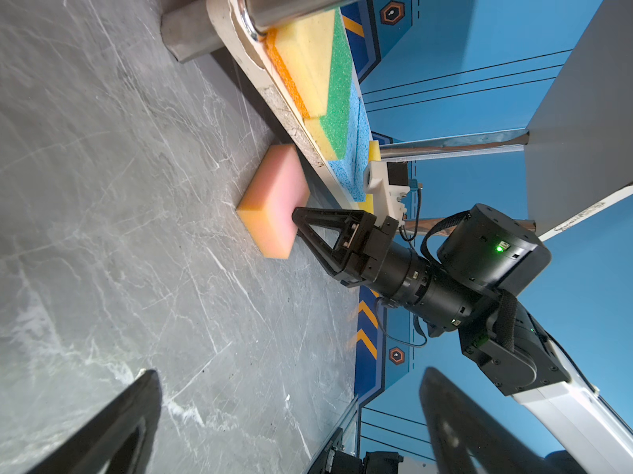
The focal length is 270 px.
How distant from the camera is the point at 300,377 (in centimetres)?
40.4

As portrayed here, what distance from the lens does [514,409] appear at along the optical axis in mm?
719

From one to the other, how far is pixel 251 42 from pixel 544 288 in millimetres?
888

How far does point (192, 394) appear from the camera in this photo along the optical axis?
0.199 m

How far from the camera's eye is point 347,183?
13.43 inches

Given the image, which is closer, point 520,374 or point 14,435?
point 14,435

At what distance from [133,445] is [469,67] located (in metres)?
0.781

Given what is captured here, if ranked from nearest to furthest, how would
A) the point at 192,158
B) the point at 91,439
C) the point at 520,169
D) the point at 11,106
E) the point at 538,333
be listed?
the point at 91,439 → the point at 11,106 → the point at 192,158 → the point at 538,333 → the point at 520,169

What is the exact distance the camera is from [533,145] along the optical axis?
48.7cm

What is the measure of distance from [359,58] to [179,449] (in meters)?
0.684

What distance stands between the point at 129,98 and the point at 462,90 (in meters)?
0.748

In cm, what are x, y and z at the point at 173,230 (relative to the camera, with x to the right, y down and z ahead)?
(-10.2, -0.5, 17.9)

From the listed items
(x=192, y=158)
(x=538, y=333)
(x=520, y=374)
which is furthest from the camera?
(x=538, y=333)

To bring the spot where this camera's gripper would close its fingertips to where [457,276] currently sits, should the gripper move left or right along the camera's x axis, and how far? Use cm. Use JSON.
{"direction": "right", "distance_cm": 14.1}

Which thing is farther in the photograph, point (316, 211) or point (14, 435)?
point (316, 211)

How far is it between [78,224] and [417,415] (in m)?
0.894

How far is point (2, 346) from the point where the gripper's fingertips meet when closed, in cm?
12.1

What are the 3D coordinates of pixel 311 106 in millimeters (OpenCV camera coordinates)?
(-6, -96, 207)

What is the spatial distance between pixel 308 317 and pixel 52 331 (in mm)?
338

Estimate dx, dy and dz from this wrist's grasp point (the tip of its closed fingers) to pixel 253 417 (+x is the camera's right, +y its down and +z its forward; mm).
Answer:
(-58, 131, 188)

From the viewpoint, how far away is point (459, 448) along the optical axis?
0.083 meters

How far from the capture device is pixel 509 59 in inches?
23.47

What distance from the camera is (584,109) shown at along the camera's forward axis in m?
0.348

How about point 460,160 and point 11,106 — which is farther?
point 460,160

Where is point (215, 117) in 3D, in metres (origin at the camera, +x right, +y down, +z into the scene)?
(-0.086, -0.094, 0.215)

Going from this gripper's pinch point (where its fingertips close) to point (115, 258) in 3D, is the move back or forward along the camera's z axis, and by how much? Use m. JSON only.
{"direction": "forward", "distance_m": 0.047}

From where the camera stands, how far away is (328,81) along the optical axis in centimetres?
22.2
